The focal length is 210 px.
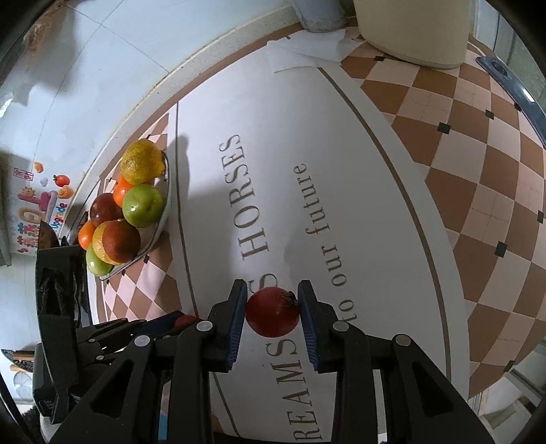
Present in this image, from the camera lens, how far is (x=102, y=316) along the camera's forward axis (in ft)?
1.033

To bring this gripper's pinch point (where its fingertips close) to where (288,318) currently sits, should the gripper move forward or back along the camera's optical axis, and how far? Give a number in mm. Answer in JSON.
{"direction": "back", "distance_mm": 18}

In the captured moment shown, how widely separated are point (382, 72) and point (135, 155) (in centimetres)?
29.6

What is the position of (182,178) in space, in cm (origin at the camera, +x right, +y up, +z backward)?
(-11.5, 6.9, -24.8)

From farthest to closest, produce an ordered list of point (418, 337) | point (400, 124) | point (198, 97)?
point (198, 97) > point (400, 124) > point (418, 337)

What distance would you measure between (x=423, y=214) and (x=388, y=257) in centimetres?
4.5

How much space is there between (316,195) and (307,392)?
17.3 centimetres

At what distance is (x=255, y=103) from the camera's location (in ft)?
0.726

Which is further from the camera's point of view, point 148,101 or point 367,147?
point 148,101

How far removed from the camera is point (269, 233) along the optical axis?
18.4cm

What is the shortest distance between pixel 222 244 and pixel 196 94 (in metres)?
0.267

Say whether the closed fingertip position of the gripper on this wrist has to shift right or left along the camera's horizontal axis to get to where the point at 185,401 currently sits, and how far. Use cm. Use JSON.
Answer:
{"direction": "left", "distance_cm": 2.4}

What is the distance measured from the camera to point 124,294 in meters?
0.276

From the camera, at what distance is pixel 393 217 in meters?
0.143

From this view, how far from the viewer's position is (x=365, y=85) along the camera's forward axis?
16.6 centimetres

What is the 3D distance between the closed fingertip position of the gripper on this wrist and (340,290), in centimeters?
5.6

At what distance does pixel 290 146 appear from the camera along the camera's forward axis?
0.190m

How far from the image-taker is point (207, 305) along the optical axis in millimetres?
200

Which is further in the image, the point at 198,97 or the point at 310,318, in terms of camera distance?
the point at 198,97

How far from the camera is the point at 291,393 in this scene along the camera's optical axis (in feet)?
0.486

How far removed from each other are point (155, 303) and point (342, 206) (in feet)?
0.826

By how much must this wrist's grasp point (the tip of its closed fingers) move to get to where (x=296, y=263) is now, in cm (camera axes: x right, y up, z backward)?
(1.9, 1.1, -4.0)

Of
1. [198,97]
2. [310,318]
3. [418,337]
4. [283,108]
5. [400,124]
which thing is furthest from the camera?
[198,97]

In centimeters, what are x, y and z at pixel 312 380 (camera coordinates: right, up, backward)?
(3.4, -12.6, -14.5)

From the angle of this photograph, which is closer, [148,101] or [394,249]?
[394,249]

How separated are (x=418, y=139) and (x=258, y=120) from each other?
0.553 ft

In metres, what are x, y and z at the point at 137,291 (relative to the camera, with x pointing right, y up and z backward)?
(-0.201, -0.089, -0.259)
